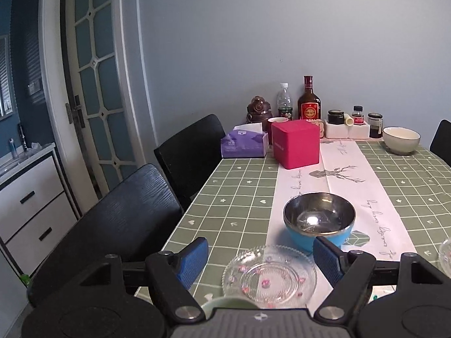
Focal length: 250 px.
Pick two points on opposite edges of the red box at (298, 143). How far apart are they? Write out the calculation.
Real span ≈ 14.8 cm
Opposite edges: (272, 146), (319, 141)
Span in the image = √((319 − 272)² + (146 − 141)²) = 47 px
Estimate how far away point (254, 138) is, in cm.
79.6
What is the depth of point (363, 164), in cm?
72.2
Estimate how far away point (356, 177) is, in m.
0.65
